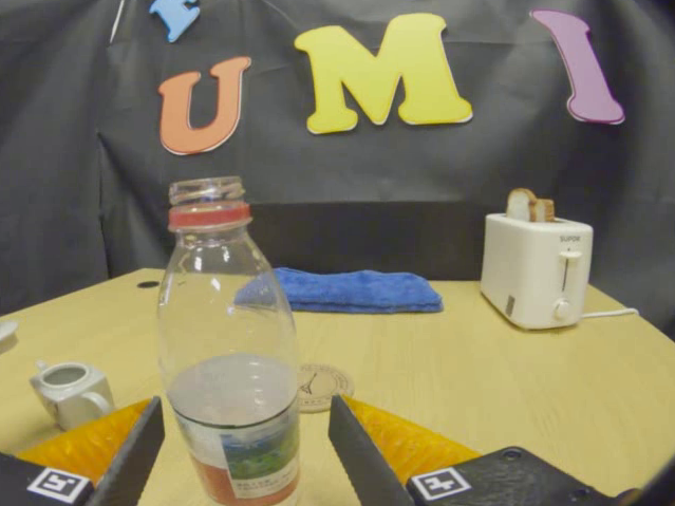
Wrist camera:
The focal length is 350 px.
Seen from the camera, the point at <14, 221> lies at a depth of 30.6 inches.
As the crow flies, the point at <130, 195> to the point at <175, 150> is 11.9 inches.
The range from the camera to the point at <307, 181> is 28.9 inches.
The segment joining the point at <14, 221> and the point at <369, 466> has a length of 52.6 inches.
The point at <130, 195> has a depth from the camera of 39.1 inches.
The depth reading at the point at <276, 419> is 4.8 inches.
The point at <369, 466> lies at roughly 3.6 inches from the camera.
